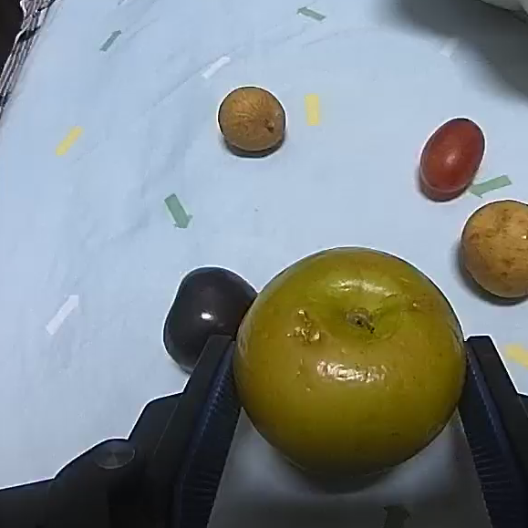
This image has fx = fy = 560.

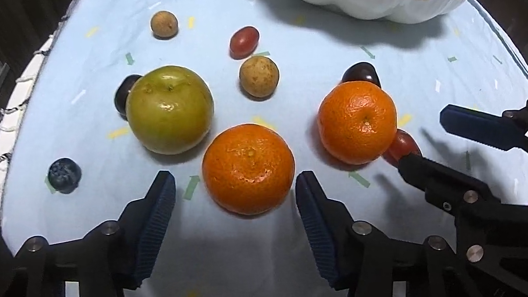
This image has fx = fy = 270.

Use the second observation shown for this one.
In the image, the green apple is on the left.
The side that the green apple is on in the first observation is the right.
